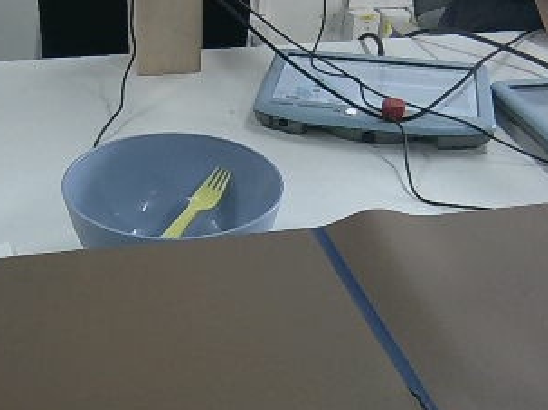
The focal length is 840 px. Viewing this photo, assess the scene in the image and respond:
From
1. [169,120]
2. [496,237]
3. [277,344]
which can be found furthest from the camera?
[169,120]

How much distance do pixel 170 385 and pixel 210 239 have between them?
0.550 feet

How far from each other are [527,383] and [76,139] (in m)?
0.649

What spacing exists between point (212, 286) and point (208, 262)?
3.1 cm

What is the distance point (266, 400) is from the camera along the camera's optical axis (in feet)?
1.652

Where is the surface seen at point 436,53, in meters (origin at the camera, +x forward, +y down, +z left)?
(1.282, -0.223, -0.238)

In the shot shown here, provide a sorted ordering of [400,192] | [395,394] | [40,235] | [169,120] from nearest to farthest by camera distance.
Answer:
[395,394], [40,235], [400,192], [169,120]

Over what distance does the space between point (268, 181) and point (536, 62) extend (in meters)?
0.659

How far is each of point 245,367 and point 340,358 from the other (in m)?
0.063

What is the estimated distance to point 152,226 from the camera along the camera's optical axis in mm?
787

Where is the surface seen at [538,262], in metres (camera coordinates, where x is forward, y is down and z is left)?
(0.654, 0.045, -0.199)

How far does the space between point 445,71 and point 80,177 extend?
0.613 meters

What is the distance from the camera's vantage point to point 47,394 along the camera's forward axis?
49.2 cm

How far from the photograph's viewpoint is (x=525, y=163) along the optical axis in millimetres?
1023

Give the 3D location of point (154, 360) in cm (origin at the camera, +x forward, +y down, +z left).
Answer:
(52.7, 9.9, 7.6)

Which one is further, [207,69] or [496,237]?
[207,69]

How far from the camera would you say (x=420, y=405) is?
510 millimetres

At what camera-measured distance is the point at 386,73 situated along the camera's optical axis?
116.3 centimetres

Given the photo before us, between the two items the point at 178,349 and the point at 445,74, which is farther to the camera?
the point at 445,74

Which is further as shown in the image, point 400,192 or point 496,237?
point 400,192

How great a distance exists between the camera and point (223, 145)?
81.7 cm

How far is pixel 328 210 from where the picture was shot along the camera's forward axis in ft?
2.958

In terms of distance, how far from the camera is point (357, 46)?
1.269 meters
